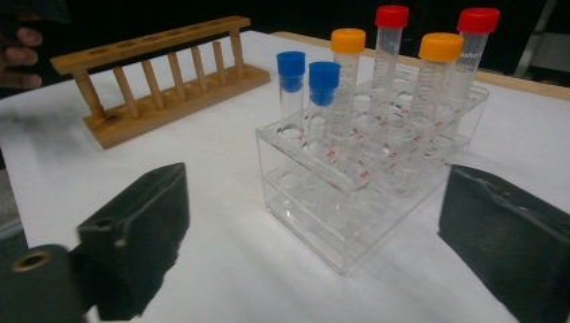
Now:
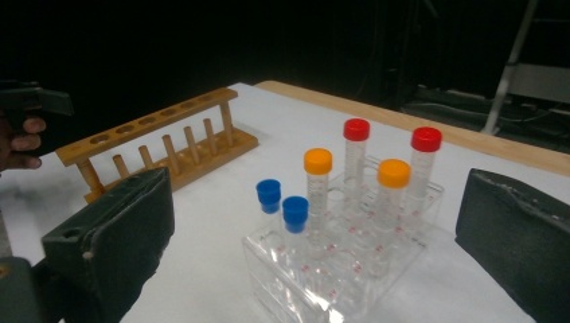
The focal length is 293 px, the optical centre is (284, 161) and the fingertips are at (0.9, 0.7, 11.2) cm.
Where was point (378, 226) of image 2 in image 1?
[414, 121]
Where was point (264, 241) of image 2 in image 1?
[281, 133]
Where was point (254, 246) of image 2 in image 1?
[271, 135]
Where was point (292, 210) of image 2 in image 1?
[321, 69]
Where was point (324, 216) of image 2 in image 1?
[350, 112]
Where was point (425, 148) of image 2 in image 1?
[477, 28]
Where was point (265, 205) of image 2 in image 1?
[286, 78]
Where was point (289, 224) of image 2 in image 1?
[316, 90]
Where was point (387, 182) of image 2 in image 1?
[432, 54]
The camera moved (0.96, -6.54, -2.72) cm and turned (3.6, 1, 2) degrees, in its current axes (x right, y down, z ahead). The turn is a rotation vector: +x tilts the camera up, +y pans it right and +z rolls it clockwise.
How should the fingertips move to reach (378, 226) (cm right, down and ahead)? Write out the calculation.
Match in image 1: (414, 121)
Lens distortion: small
With the camera's turn undone = (414, 121) rotated by (-3.6, -1, -2) degrees = (406, 135)
Shift in y = 135 − 226 = -91 px
Pixels from centre = 135 − 161 = -26 px
Depth = (focal length × move down − pixels from centre × move ahead) ÷ shift = (293 × (-6.54) − (-26) × (-2.72)) ÷ (-91) = (-1916.22 − 70.72) ÷ (-91) = -1986.94 ÷ (-91) = 21.8 cm
Right of the camera = (x − centre x) × depth ÷ focal length = (378 − 284) × 21.8 ÷ 293 = 7.0 cm
Down from the camera = (y − centre y) × depth ÷ focal length = (226 − 161) × 21.8 ÷ 293 = 4.8 cm
Offset = (right, down, depth) − fingertips = (7.0, 4.8, 21.8) − (0.9, 0.7, 11.2) = (6.1, 4.1, 10.6) cm
Between the fingers? no
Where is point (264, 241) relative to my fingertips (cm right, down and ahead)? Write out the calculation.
Match in image 1: (281, 133)
Lens distortion: small
With the camera's turn undone = (281, 133) rotated by (-3.6, -1, -2) degrees = (275, 152)
Shift in y = 152 − 241 = -89 px
Pixels from centre = 152 − 161 = -9 px
Depth = (focal length × move down − pixels from centre × move ahead) ÷ shift = (293 × (-6.54) − (-9) × (-2.72)) ÷ (-89) = (-1916.22 − 24.48) ÷ (-89) = -1940.7 ÷ (-89) = 21.8 cm
Right of the camera = (x − centre x) × depth ÷ focal length = (264 − 284) × 21.8 ÷ 293 = -1.5 cm
Down from the camera = (y − centre y) × depth ÷ focal length = (241 − 161) × 21.8 ÷ 293 = 6.0 cm
Offset = (right, down, depth) − fingertips = (-1.5, 6.0, 21.8) − (0.9, 0.7, 11.2) = (-2.4, 5.3, 10.6) cm
Between the fingers? no
